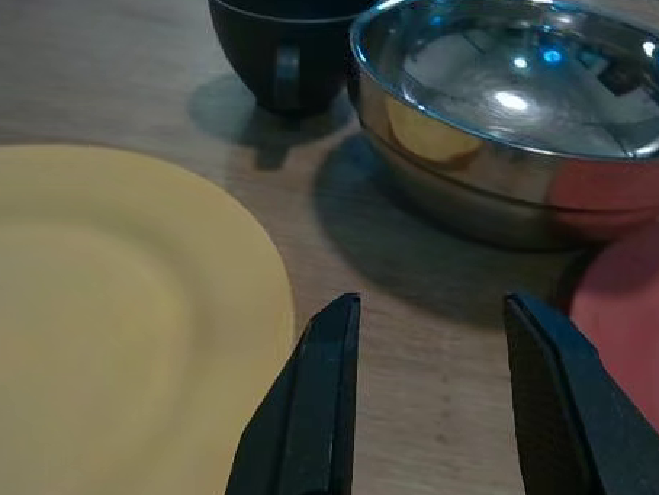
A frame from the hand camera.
Input: Identify whichever of the spot at (86, 382) and the steel bowl at (543, 97) lies farther from the camera.
Output: The steel bowl at (543, 97).
Input: Please report the distance between the lens and the spot at (174, 264).
Output: 22.9 centimetres.
Input: The spot at (183, 404): more than 44 centimetres from the lens or not? (Y/N)
Output: N.
Input: Would you say the spot at (90, 426) is behind the spot at (115, 277), depth-wise, from the camera's view? (Y/N)
Output: N.
Input: please estimate depth for the spot at (336, 402)
Output: 7.5 centimetres.
Input: Distance of the spot at (643, 424) from the lens?
Output: 7.1 centimetres.
Input: If you measured straight from the steel bowl at (543, 97) to the spot at (174, 264) with a ruler, what would you get?
Output: 20.7 centimetres.
